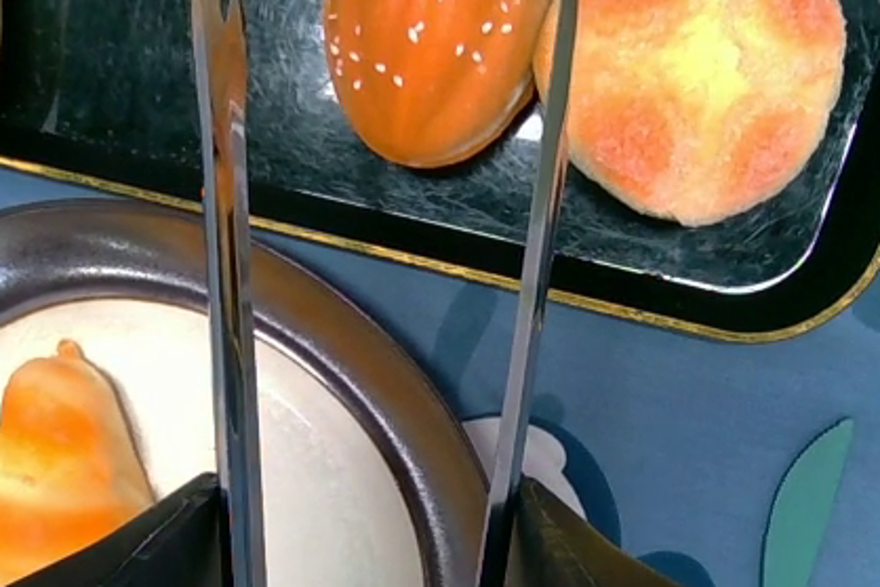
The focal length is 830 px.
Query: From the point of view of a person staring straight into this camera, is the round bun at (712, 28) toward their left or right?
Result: left
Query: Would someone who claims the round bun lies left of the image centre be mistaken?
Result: yes
